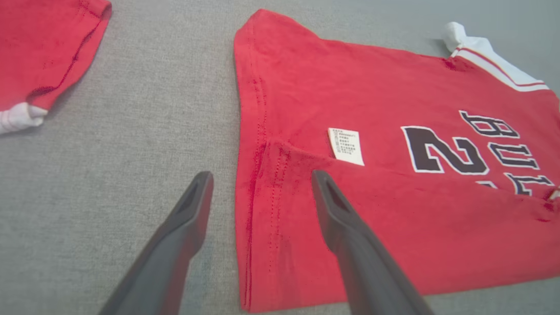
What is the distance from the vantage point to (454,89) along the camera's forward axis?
0.895 feet

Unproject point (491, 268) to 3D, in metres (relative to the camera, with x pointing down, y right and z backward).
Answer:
(0.075, 0.143, -0.179)

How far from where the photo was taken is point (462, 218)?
0.184 m

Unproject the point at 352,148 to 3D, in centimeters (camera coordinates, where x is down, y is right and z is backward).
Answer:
(-0.7, 5.3, -19.2)

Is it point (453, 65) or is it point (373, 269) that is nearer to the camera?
point (373, 269)

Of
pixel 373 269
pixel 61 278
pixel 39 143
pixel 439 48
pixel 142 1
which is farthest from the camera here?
pixel 439 48

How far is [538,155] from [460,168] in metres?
0.111

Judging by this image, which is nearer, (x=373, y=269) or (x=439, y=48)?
(x=373, y=269)

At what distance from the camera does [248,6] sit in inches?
10.90

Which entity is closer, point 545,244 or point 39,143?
point 39,143

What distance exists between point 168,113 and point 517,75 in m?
0.403

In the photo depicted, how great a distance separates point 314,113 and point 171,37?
0.468ft

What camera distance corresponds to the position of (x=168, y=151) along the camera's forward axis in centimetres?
16.0

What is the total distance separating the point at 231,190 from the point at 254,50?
0.120 metres

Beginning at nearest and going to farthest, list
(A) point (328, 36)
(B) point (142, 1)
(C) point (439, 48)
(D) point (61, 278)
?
1. (D) point (61, 278)
2. (B) point (142, 1)
3. (A) point (328, 36)
4. (C) point (439, 48)

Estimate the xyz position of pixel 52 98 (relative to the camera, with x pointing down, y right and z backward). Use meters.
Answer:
(-0.038, -0.145, -0.148)

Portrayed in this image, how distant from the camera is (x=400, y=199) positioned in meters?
0.176

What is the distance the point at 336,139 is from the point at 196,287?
131 mm

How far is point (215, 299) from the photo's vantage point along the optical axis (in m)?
0.133

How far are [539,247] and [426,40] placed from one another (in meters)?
0.274

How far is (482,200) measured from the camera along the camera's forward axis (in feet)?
0.630

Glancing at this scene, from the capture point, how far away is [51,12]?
0.175 metres

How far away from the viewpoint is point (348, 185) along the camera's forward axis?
0.555ft
